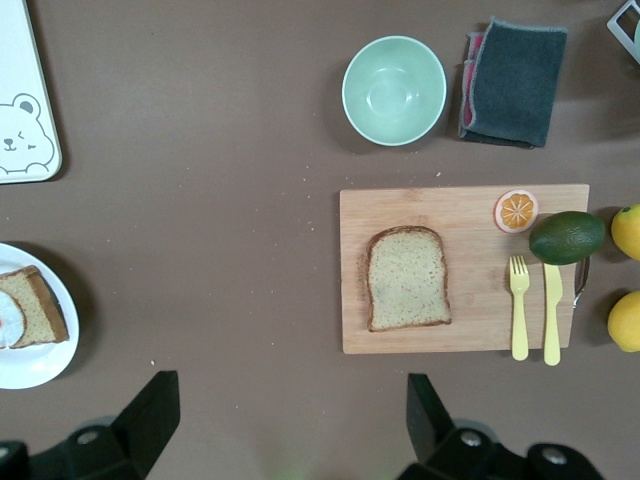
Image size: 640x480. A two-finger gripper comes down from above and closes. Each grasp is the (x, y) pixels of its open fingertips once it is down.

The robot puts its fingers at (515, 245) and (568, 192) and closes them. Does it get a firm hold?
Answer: No

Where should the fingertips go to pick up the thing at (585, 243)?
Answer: [[543, 267], [590, 210]]

